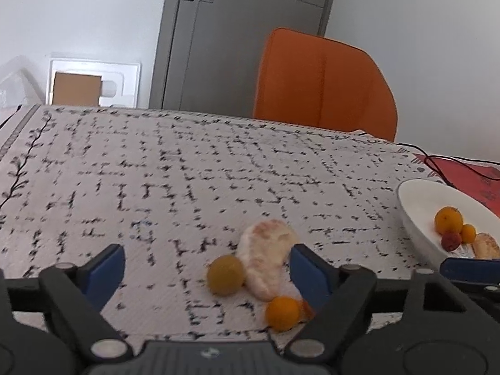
Input: Please identify which of the small orange and the orange chair is nearest the camera.
Output: the small orange
Input: Depth-wise, which is further back, the peeled pomelo segment or the patterned tablecloth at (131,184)?
Output: the patterned tablecloth
Input: How much is the width of the yellowish round fruit (mm)?
Output: 27 millimetres
Input: How far into the scene is the plate, counting from the camera (mm)?
Output: 372 millimetres
